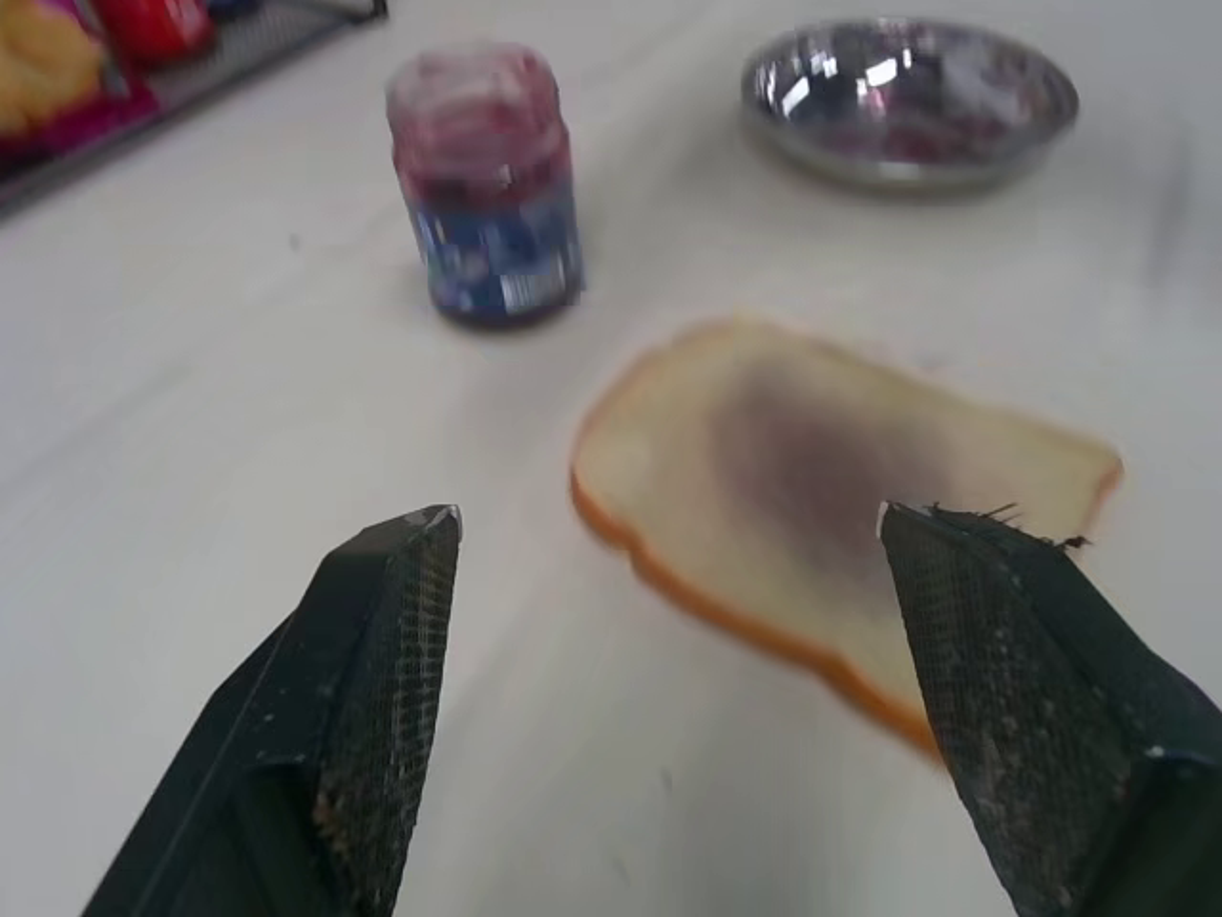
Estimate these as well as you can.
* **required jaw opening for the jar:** 5 centimetres
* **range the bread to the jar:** 13 centimetres
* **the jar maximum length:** 9 centimetres
